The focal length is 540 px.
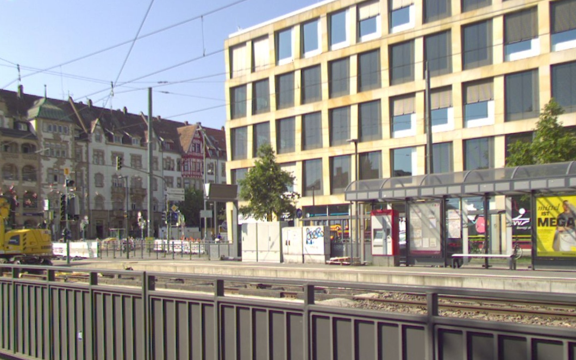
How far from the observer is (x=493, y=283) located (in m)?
12.7

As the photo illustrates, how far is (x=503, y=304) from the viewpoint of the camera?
456 inches

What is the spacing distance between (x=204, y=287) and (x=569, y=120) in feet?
83.3

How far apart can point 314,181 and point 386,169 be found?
6.79 meters

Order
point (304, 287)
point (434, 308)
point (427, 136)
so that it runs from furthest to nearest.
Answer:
point (427, 136), point (304, 287), point (434, 308)

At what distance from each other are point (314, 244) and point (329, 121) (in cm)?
2388

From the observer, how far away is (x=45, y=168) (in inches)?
2984

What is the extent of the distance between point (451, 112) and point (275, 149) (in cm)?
1568

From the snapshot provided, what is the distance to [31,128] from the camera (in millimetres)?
76243

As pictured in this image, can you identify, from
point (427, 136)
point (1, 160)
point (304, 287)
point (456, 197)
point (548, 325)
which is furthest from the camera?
point (1, 160)

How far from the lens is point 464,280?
43.0 ft

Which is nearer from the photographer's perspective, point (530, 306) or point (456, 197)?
point (530, 306)

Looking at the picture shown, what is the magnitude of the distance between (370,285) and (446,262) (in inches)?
171

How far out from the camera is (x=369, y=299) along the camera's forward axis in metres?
12.1

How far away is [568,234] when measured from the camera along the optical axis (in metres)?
15.5

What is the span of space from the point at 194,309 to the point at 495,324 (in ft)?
15.7

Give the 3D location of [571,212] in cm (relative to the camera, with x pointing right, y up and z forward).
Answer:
(806, -92, 1554)

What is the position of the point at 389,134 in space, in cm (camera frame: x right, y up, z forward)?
(743, 321, 4018)

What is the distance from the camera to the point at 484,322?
28.7 ft

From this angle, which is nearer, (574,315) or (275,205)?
(574,315)

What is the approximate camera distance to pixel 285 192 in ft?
124

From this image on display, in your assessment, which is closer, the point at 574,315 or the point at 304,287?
the point at 574,315

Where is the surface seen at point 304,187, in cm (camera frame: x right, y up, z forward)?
(135, -62, 4515)
